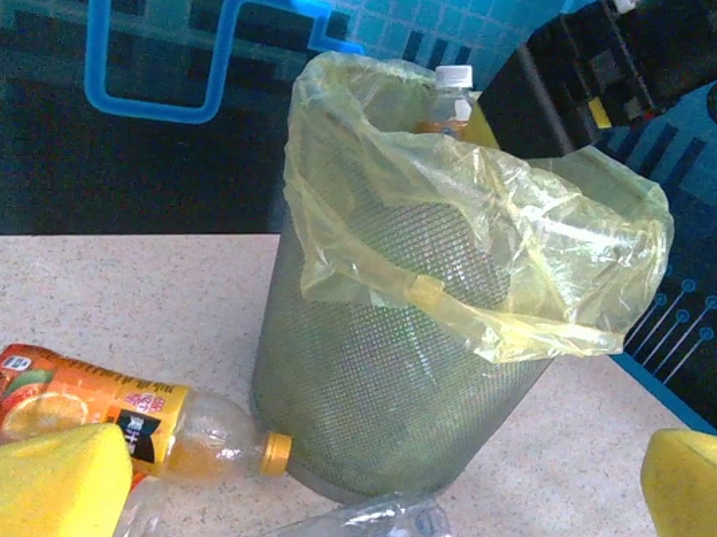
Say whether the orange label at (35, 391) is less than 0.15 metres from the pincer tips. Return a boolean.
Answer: False
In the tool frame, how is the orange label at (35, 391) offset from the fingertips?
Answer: Left by 0.223 metres, down by 0.151 metres, forward by 0.186 metres
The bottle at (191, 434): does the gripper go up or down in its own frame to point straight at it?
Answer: Down
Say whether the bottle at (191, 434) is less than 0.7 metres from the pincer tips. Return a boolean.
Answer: True
